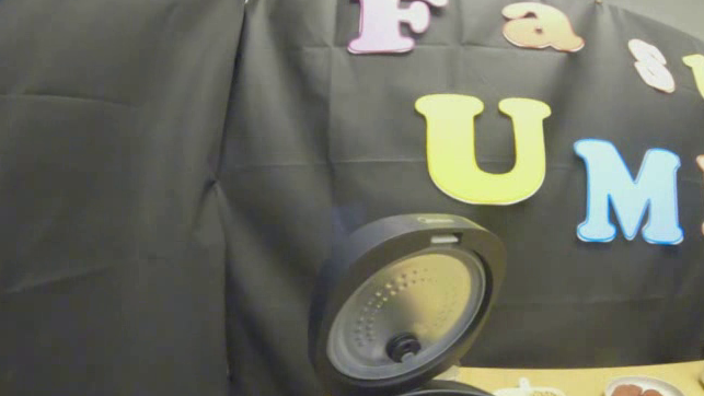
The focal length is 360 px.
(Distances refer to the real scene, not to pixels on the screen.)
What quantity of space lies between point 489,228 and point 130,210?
856mm

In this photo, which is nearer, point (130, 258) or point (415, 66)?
point (130, 258)

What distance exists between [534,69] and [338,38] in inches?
22.67

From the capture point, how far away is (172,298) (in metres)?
0.723

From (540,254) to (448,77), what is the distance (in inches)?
23.39

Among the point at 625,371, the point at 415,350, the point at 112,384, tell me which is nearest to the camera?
the point at 415,350

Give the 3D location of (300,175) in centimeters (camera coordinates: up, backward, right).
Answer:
(7.1, -92.5, -13.6)

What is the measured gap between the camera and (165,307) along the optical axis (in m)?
0.699

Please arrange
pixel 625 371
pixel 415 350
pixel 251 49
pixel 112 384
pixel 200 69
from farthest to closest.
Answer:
pixel 251 49 > pixel 200 69 > pixel 625 371 > pixel 112 384 > pixel 415 350

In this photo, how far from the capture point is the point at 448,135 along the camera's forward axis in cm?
88.0

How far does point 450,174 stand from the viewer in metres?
0.865

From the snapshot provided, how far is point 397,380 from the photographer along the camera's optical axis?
397 mm

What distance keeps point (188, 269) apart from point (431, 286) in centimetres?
64.3

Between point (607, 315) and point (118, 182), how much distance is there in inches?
50.36

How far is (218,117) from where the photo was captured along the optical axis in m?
0.956

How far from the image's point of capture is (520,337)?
2.518 ft

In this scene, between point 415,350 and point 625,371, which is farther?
point 625,371

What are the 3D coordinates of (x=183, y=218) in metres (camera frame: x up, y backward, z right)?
(-0.036, -0.805, -0.421)

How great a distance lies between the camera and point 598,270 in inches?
29.33

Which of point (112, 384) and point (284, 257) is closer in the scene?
point (112, 384)

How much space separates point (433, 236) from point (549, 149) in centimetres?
67.6

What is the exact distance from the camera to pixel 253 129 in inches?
38.01

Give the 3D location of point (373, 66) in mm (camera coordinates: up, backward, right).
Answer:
(440, -950, 52)
